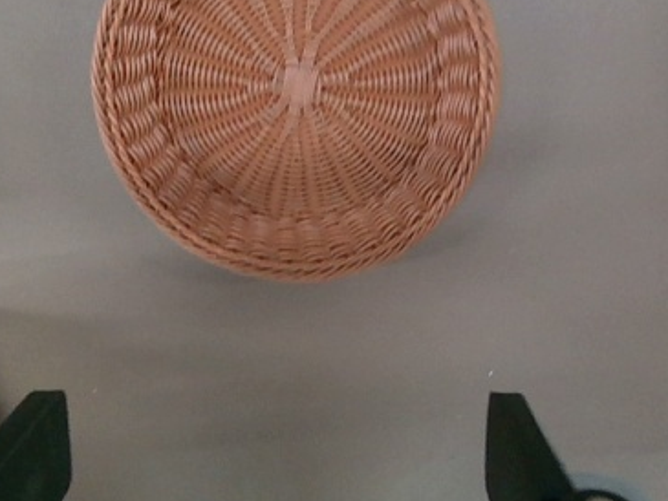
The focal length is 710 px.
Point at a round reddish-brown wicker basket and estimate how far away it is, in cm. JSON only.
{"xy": [297, 66], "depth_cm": 55.0}
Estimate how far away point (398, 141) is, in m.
0.562
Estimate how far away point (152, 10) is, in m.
0.528
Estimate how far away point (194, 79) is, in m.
0.554
